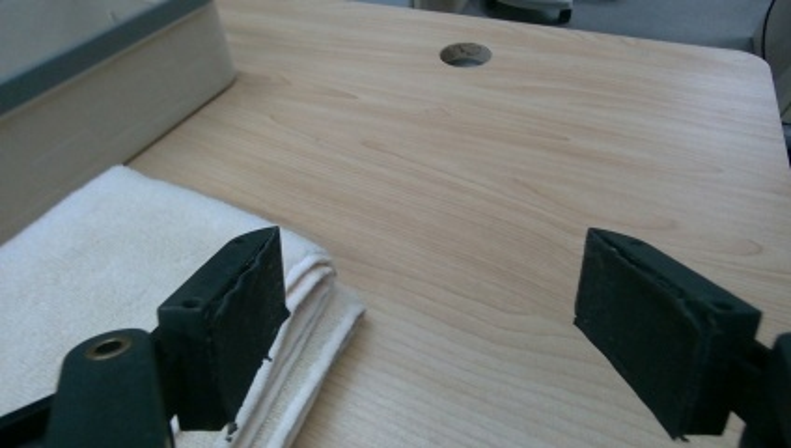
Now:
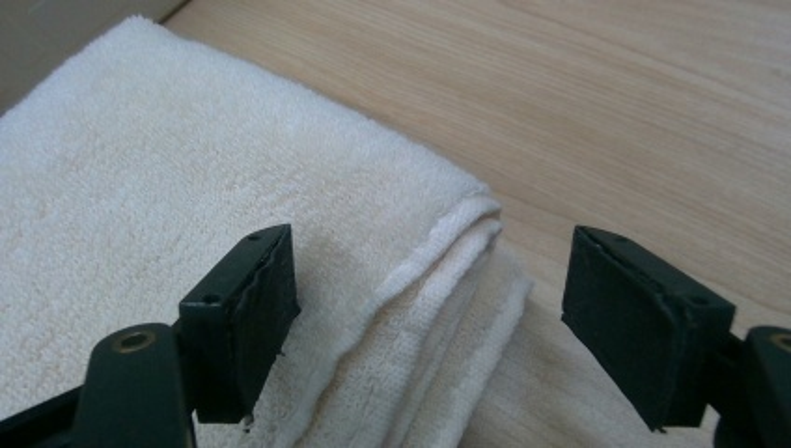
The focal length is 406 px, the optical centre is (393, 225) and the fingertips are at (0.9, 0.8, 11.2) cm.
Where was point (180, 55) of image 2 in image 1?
[149, 188]
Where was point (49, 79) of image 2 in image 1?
[61, 204]
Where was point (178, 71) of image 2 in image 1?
[148, 197]
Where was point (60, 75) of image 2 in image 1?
[70, 202]
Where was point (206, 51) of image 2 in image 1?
[166, 185]
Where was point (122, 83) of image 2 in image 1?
[112, 205]
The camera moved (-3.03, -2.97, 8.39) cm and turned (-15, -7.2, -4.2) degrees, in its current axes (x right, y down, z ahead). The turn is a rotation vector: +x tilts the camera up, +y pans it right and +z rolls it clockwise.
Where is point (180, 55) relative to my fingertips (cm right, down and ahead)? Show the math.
Same point in image 1: (149, 188)
Lens distortion: small
Corrected for the turn = (149, 188) rotated by (15, 7.2, 4.2) degrees = (208, 65)
Parallax in x = 208 - 180 = 28 px
Pixels from centre = 208 - 393 = -185 px
Depth = (focal length * move right - pixels from centre * move ahead) / parallax = (406 * (-3.03) - (-185) * 8.39) / 28 = (-1230.18 - (-1552.15)) / 28 = 321.97 / 28 = 11.5 cm
Right of the camera = (x - centre x) * depth / focal length = (180 - 393) * 11.5 / 406 = -6.0 cm
Down from the camera = (y - centre y) * depth / focal length = (55 - 225) * 11.5 / 406 = -4.8 cm
From the fingertips = (right, down, depth) - fingertips = (-6.0, -4.8, 11.5) - (0.9, 0.8, 11.2) = (-6.9, -5.6, 0.3) cm
Between the fingers? no
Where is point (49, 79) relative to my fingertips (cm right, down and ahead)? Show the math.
Same point in image 1: (61, 204)
Lens distortion: small
Corrected for the turn = (61, 204) rotated by (15, 7.2, 4.2) degrees = (130, 78)
Parallax in x = 130 - 49 = 81 px
Pixels from centre = 130 - 393 = -263 px
Depth = (focal length * move right - pixels from centre * move ahead) / parallax = (406 * (-3.03) - (-263) * 8.39) / 81 = (-1230.18 - (-2206.57)) / 81 = 976.39 / 81 = 12.1 cm
Right of the camera ~ -10.4 cm
Down from the camera ~ -4.4 cm
From the fingertips = (right, down, depth) - fingertips = (-10.4, -4.4, 12.1) - (0.9, 0.8, 11.2) = (-11.3, -5.2, 0.9) cm
Between the fingers? no
